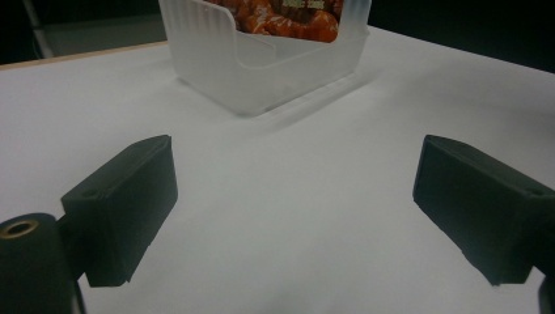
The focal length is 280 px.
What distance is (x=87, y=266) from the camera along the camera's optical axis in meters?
0.064

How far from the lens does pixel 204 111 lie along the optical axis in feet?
0.928

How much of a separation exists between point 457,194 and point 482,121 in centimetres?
32.0

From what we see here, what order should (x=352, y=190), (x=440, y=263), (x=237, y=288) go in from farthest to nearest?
1. (x=352, y=190)
2. (x=440, y=263)
3. (x=237, y=288)

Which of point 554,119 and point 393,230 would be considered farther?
point 554,119

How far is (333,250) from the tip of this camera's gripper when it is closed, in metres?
0.073

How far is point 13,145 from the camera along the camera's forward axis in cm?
21.4

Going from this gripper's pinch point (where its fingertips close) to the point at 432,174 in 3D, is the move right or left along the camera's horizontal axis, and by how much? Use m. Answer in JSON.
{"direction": "right", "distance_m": 0.034}

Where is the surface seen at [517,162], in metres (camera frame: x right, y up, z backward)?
(0.222, -0.006, -0.258)

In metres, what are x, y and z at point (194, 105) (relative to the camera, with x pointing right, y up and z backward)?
(-0.085, 0.053, -0.293)

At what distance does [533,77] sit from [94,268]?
64.9cm

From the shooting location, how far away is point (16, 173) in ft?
0.622

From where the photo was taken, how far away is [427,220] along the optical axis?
0.190 meters

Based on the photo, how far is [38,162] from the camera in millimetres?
200

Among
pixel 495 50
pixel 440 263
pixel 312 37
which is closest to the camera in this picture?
pixel 440 263

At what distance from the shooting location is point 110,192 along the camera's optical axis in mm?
63

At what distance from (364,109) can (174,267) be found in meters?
0.255

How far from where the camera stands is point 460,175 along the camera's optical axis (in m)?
0.072

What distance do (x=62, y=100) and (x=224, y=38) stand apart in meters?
0.178

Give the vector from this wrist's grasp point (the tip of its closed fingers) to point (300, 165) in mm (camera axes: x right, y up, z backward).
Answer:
(9, -1, -113)

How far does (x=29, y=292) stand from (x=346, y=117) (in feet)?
0.939

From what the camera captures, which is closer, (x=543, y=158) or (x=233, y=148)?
(x=233, y=148)

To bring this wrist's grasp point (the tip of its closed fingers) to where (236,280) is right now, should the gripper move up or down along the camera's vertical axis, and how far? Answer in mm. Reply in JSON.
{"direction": "down", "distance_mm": 56}

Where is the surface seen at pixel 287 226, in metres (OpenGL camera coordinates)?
(0.007, -0.043, -0.175)

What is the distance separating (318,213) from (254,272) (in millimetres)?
59

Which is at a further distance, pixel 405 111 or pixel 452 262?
pixel 405 111

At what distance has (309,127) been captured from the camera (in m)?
0.275
